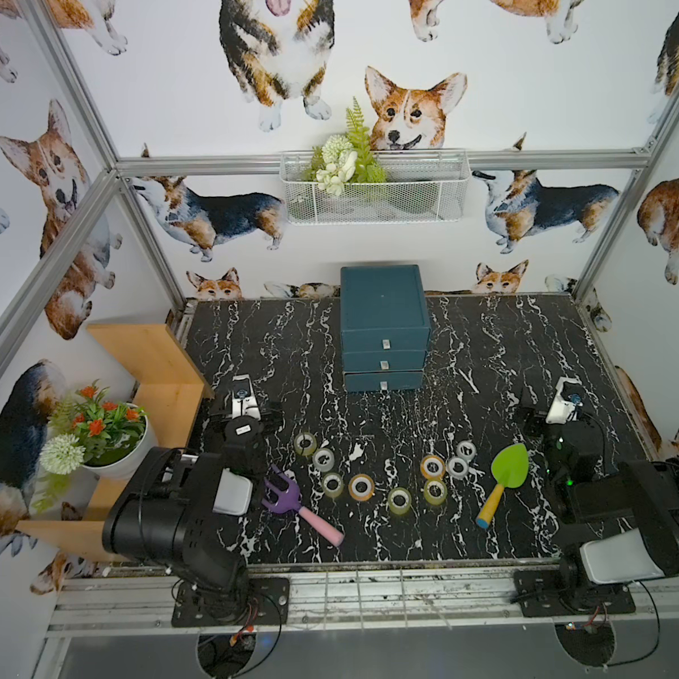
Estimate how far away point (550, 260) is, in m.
1.20
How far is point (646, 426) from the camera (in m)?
1.02
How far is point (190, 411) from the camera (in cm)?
92.6
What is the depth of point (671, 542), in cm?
45.1
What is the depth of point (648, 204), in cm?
99.9
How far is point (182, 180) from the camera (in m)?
0.99
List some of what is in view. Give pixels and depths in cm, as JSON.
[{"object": "white wire basket", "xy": [420, 187], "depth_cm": 86.2}, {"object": "fern and white flowers", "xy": [339, 160], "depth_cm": 80.7}, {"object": "green toy shovel", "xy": [510, 467], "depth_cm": 91.6}]
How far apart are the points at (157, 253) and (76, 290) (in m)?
0.31
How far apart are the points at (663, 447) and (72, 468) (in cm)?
119.2
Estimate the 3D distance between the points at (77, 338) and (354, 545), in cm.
66.7
